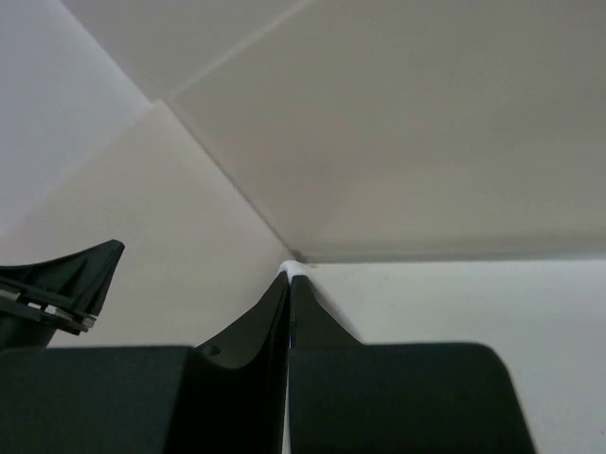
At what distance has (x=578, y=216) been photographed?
1.902ft

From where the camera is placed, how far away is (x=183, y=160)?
2.957ft

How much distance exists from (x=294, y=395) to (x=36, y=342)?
0.412 metres

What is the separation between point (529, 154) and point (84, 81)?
84.4cm

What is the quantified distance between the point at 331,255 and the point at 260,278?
0.215 metres

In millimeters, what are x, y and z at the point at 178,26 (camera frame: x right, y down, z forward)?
(-228, -370, 666)

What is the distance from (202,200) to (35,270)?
0.583 metres

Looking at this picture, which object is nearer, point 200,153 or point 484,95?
point 484,95

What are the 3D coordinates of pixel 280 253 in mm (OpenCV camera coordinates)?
(-72, 71, 1126)

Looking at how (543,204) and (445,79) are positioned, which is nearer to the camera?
(445,79)

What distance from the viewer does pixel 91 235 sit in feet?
2.441

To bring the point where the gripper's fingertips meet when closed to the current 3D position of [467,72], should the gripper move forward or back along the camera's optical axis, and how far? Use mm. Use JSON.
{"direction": "forward", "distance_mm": 345}

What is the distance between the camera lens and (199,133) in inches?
34.85

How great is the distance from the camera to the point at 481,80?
494 mm

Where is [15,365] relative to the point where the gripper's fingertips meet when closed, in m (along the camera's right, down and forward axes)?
(-0.021, -0.007, -0.116)

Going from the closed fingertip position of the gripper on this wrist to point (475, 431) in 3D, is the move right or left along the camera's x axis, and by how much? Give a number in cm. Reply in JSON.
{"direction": "right", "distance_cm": 1.8}

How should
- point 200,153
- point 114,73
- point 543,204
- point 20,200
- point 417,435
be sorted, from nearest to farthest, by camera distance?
1. point 417,435
2. point 543,204
3. point 20,200
4. point 114,73
5. point 200,153

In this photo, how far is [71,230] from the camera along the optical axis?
2.356 ft

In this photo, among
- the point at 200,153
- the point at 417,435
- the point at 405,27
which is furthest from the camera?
the point at 200,153

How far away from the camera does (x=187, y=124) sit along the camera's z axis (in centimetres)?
88.1

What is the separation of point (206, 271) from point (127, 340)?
24.0 cm

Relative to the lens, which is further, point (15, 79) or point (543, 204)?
point (15, 79)

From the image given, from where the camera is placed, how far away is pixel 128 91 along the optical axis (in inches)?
32.76

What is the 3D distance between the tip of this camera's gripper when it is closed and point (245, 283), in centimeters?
89.7

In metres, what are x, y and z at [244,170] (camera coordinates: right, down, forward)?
(-0.147, -0.147, 0.915)

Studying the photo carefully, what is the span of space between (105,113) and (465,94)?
0.710 metres

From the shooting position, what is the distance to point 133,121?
2.715 feet
